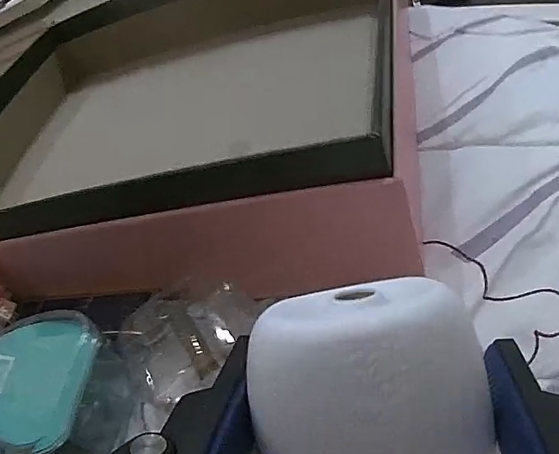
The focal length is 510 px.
am i right that the white humidifier near (375, 384) is further from camera than the teal case near (30, 384)
No.
If you measured from the camera, how much farther would the spot at (1, 187) be than the spot at (208, 225)? (Unit: millimeters)
About 161 mm.
I need to know which is nearer the camera, the spot at (379, 179) or the spot at (391, 408).
The spot at (391, 408).
Q: distance between the spot at (355, 15) and the teal case near (30, 384)? (Unit: millimeters)
Around 279 mm, point to point.
For this image, determine the depth of the spot at (355, 15). (Unit: millimeters)
That's 308 mm.
From where this photo was taken, how far away is the spot at (456, 97)? (Unit: millimeters)
Roughly 217 mm from the viewpoint.
Distance of the spot at (244, 356) from the lens? (Unit: millimeters)
About 108 mm.
